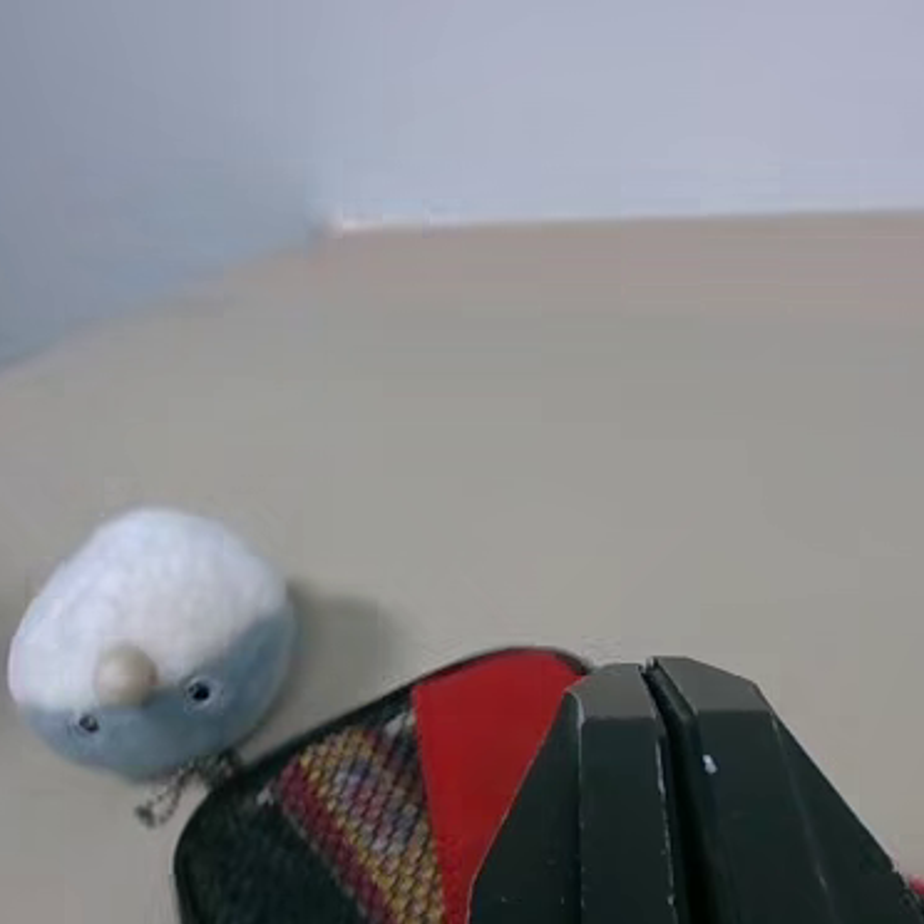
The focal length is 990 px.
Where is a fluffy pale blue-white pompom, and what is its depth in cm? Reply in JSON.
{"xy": [152, 652], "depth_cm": 24.6}
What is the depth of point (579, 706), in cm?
8.2
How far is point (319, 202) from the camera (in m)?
0.811
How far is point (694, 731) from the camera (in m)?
0.077
